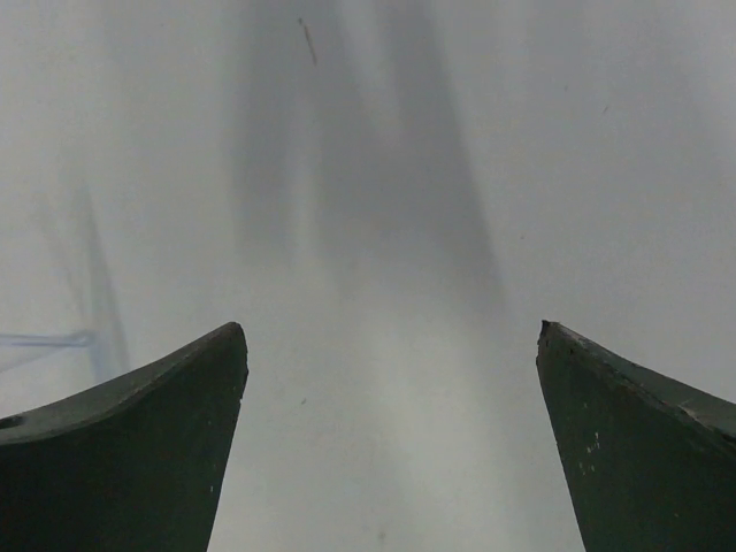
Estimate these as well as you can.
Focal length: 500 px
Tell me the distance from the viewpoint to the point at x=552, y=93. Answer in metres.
Somewhere near 0.204 metres.
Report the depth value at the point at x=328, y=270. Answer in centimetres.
The camera is 21.2 centimetres from the point at x=328, y=270.
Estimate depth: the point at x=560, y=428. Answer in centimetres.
Its depth is about 12.7 centimetres.
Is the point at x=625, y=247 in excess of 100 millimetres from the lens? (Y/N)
Y.
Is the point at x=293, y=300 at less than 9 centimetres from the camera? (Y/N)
N.
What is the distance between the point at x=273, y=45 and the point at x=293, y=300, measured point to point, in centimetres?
Roughly 12.0 centimetres.
